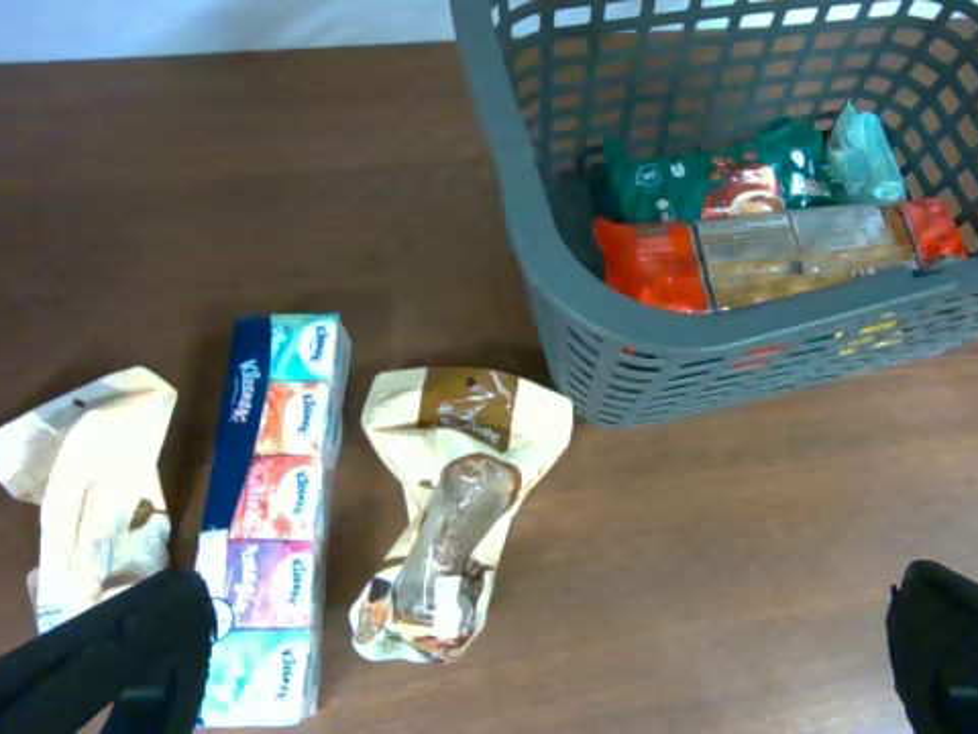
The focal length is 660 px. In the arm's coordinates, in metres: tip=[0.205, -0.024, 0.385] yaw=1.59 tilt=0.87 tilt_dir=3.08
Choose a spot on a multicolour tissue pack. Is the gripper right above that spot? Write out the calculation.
Multicolour tissue pack: pixel (259, 559)
Going straight down, the gripper lands at: (514, 644)
Gap right in the image ≈ -0.162 m
Gap up in the image ≈ 0.046 m
Image right, in the arm's axes = (cos(yaw), sin(yaw)) = (cos(1.59), sin(1.59)) = (-0.019, 1.000)
Image up, in the arm's axes = (-sin(yaw), cos(yaw)) = (-1.000, -0.019)
Move = gap right · image right + gap up · image up = -0.162 · (-0.019, 1.000) + 0.046 · (-1.000, -0.019) = (-0.043, -0.163) m
Target = tip + move = (0.205, -0.024) + (-0.043, -0.163) = (0.162, -0.187) m
Distance to move = √((-0.043)² + (-0.163)²) = 0.169 m
Lined up (within 0.02 m)? 0.169 ≥ 0.02, so no
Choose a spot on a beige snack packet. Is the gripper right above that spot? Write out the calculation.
Beige snack packet: pixel (469, 429)
Going straight down, the gripper lands at: (514, 644)
Gap right in the image ≈ -0.038 m
Gap up in the image ≈ 0.140 m
Image right, in the arm's axes = (cos(yaw), sin(yaw)) = (cos(1.59), sin(1.59)) = (-0.019, 1.000)
Image up, in the arm's axes = (-sin(yaw), cos(yaw)) = (-1.000, -0.019)
Move = gap right · image right + gap up · image up = -0.038 · (-0.019, 1.000) + 0.140 · (-1.000, -0.019) = (-0.139, -0.041) m
Target = tip + move = (0.205, -0.024) + (-0.139, -0.041) = (0.066, -0.065) m
Distance to move = √((-0.139)² + (-0.041)²) = 0.145 m
Lined up (within 0.02 m)? 0.145 ≥ 0.02, so no
